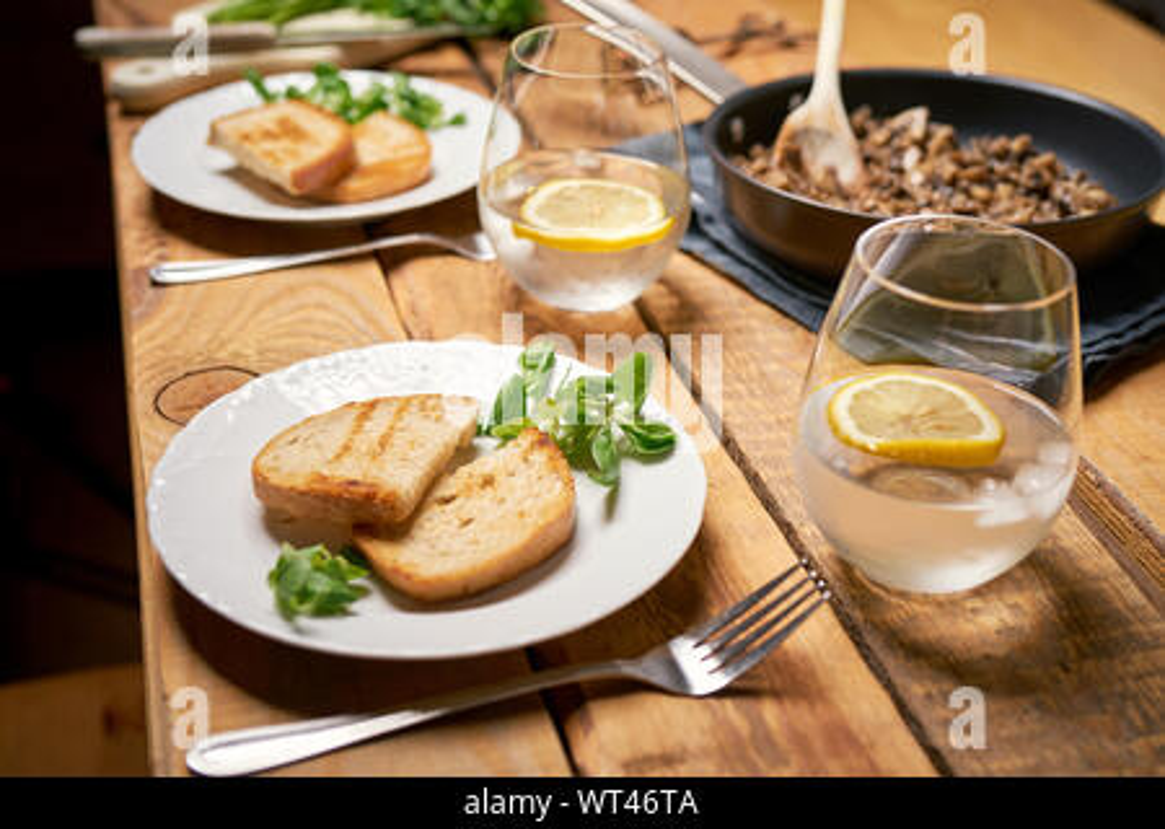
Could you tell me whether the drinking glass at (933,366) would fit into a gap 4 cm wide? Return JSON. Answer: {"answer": false}
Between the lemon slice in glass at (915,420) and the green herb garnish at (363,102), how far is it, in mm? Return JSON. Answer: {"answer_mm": 448}
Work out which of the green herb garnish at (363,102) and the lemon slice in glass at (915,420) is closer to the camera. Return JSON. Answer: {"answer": "lemon slice in glass"}
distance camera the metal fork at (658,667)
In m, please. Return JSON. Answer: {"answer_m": 0.562}
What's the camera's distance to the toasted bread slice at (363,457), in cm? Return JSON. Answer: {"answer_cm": 59.9}
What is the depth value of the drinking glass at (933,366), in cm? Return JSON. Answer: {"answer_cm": 58.9}
